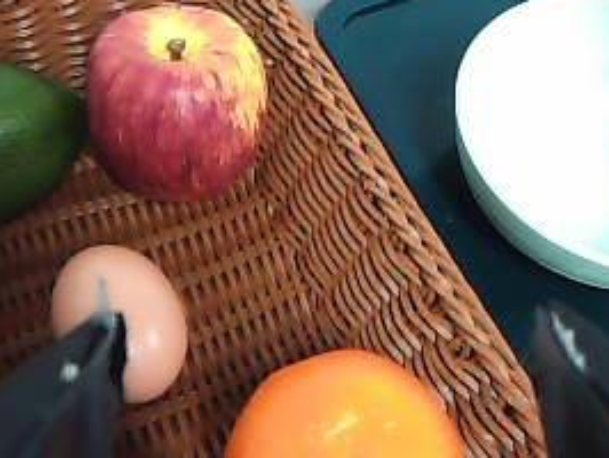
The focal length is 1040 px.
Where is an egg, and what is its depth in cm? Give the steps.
Pixel: (138, 291)
Edges: (65, 263), (181, 368)
Size in the image = sqrt((181 - 65)**2 + (368 - 263)**2) = 156 px
Actual size ~ 5.6 cm
Depth = focal length * actual size / size in the image = 1040 * 5.6 / 156 = 37.3 cm
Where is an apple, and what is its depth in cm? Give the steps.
Pixel: (175, 74)
Edges: (177, 5), (177, 198)
Size in the image = 198 - 5 = 193 px
Actual size ~ 7.6 cm
Depth = focal length * actual size / size in the image = 1040 * 7.6 / 193 = 41.0 cm
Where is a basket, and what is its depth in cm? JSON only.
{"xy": [317, 257], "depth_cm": 41.2}
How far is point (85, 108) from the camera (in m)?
0.417
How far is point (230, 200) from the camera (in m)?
0.437
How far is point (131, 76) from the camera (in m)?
0.381
